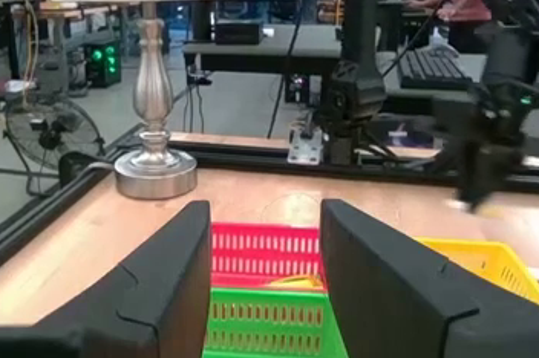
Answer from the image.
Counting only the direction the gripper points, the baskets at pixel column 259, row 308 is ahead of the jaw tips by 23.6 centimetres.
